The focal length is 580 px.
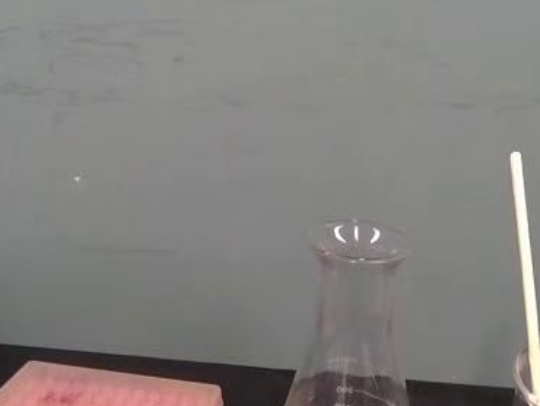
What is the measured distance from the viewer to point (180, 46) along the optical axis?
606 millimetres

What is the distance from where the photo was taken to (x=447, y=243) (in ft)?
2.071

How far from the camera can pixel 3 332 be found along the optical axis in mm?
752

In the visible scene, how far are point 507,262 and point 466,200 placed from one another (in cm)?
8.4

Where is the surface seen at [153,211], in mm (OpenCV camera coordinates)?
(-136, 10, 666)

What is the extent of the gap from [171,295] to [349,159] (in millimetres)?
272

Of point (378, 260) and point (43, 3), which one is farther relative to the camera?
point (43, 3)

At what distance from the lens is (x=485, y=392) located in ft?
1.229

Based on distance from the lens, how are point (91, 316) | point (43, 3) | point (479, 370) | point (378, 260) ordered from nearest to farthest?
point (378, 260) → point (43, 3) → point (479, 370) → point (91, 316)

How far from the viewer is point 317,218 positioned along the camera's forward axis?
0.642 m

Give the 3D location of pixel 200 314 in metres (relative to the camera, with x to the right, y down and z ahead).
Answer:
(-0.086, 0.138, 0.700)

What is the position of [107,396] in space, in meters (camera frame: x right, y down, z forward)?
(-0.085, 0.101, 0.291)

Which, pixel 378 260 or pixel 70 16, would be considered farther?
pixel 70 16

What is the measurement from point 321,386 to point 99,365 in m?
0.219

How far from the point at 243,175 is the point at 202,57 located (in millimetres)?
132

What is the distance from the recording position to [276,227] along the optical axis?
0.651 m

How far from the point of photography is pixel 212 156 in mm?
637

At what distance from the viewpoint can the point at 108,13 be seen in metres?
0.606

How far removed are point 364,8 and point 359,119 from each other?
0.107 meters

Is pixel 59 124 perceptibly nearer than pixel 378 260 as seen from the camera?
No

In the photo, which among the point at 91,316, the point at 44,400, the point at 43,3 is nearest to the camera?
the point at 44,400

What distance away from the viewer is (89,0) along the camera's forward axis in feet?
1.983

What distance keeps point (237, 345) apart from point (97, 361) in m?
0.317
